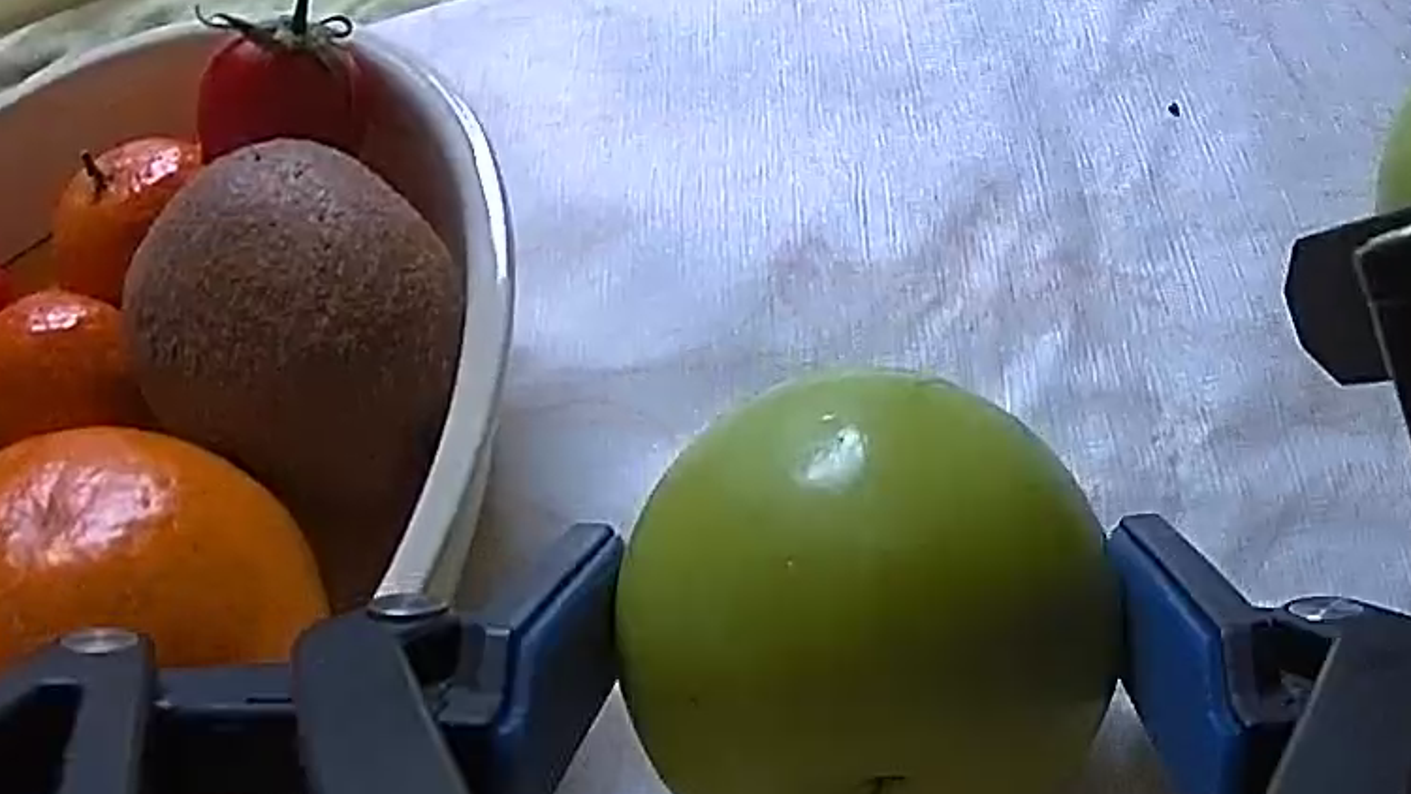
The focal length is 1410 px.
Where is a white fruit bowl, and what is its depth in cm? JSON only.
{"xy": [486, 249], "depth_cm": 19.2}
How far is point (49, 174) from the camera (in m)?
0.261
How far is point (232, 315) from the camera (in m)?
0.182
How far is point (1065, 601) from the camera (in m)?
0.127
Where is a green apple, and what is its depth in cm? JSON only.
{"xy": [864, 606], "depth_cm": 12.1}
